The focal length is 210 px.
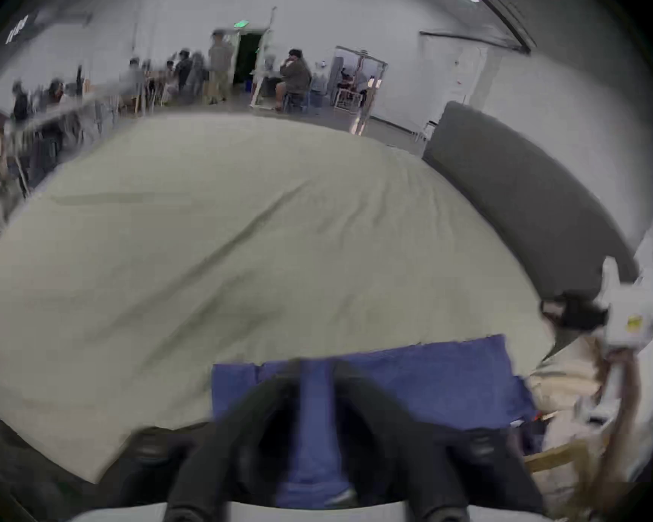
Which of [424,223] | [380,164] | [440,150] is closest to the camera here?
[424,223]

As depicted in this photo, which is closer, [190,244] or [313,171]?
[190,244]

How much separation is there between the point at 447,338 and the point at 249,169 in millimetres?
628

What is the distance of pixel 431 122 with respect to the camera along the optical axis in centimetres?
496.8

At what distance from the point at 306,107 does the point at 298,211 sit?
472.9cm

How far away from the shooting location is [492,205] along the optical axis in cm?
89.0

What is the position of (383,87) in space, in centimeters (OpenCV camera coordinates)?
(196.2, -572.1, 545.3)

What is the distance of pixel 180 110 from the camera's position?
2.65 metres

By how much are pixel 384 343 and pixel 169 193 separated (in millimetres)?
531

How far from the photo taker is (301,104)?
3815 mm

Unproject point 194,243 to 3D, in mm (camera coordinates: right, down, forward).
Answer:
(-223, -30, 320)

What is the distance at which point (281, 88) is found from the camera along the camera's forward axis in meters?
2.98

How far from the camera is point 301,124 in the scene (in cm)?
107.8

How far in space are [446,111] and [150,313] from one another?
176.2 cm

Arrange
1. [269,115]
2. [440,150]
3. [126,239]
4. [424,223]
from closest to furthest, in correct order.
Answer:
[126,239]
[424,223]
[440,150]
[269,115]

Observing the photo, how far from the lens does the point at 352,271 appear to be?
15.43 inches

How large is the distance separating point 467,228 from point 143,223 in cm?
101.7

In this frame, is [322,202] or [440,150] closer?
[322,202]

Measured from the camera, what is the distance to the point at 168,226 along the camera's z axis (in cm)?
32.4

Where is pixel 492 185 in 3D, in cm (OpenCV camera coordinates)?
(88.1, -39.9, 87.5)

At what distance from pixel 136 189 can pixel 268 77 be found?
4202 mm

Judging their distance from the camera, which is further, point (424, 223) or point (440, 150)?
point (440, 150)

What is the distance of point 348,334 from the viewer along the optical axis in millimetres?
304
